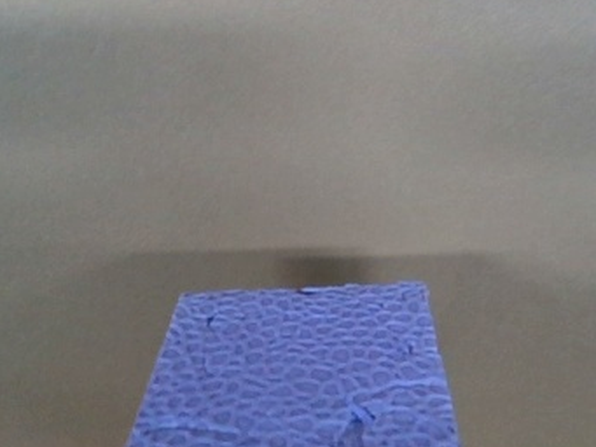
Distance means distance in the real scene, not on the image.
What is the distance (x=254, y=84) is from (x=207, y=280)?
6.2cm

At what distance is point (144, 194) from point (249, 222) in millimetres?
32

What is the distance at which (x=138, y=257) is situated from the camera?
0.210 metres

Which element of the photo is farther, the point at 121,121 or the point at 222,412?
the point at 121,121

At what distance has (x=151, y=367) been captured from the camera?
22.3cm

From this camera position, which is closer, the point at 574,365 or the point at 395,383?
the point at 395,383

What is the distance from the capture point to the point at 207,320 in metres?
0.153

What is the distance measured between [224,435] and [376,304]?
50 mm

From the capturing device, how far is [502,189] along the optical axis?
7.57 inches

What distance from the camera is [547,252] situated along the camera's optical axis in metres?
0.197

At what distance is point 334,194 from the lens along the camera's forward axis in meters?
0.197

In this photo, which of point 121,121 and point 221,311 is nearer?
point 221,311

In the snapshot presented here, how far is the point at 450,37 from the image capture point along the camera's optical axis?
0.590 ft

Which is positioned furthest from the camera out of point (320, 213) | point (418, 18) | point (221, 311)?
point (320, 213)

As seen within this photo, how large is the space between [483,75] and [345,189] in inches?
1.99

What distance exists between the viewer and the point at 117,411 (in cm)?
23.0

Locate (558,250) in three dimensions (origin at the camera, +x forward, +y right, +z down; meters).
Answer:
(0.197, 0.078, 0.008)

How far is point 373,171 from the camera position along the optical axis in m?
0.194

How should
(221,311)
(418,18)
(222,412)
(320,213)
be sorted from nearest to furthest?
(222,412)
(221,311)
(418,18)
(320,213)

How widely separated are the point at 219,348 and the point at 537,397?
0.397 feet

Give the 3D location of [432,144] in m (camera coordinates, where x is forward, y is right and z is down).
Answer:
(0.190, 0.038, -0.023)

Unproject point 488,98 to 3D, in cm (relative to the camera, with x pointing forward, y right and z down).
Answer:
(18.4, 5.3, -3.5)

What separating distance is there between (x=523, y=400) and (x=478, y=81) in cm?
10.5
